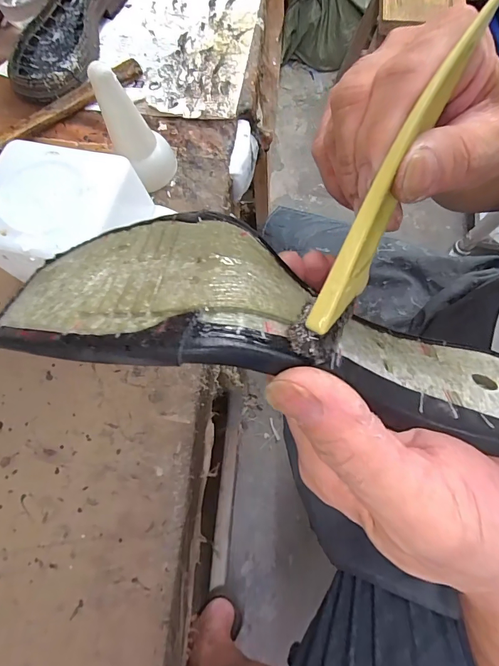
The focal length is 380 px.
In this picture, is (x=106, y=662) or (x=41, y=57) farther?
(x=41, y=57)

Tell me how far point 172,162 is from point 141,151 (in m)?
0.049

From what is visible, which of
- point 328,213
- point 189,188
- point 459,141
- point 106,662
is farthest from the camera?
point 328,213

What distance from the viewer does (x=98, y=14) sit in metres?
0.440

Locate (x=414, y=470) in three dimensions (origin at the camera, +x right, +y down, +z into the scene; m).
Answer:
(0.050, 0.038, 0.124)

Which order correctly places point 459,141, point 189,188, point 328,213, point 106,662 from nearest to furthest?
point 459,141 < point 106,662 < point 189,188 < point 328,213

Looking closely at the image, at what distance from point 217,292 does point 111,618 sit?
1.008 ft

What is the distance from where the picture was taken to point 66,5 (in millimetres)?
447

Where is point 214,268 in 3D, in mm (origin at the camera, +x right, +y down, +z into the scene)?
(-12, -26, 133)

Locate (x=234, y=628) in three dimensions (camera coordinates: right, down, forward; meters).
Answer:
(-0.025, 0.485, 0.781)

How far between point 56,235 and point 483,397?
0.911ft

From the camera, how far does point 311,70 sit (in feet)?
4.052

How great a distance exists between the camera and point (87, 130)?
42.6cm

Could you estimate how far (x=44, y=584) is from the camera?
0.333 m

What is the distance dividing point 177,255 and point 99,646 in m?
0.314

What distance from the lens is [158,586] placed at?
0.330 metres

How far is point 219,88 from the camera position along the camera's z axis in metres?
0.424

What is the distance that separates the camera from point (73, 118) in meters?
0.425

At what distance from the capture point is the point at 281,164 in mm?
1183

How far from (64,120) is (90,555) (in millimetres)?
449

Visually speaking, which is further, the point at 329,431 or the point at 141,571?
the point at 141,571

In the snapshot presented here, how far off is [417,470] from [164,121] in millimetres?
450

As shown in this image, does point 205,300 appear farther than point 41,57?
No
